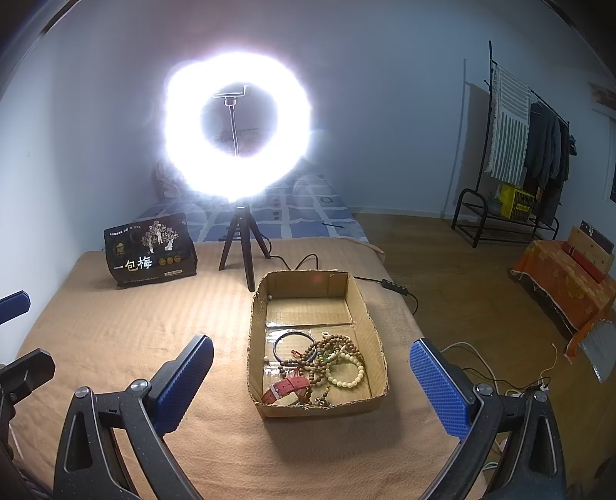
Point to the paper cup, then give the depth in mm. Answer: not found
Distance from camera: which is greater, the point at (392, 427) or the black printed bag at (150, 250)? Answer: the black printed bag at (150, 250)
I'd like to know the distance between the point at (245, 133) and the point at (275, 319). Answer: 1101 mm
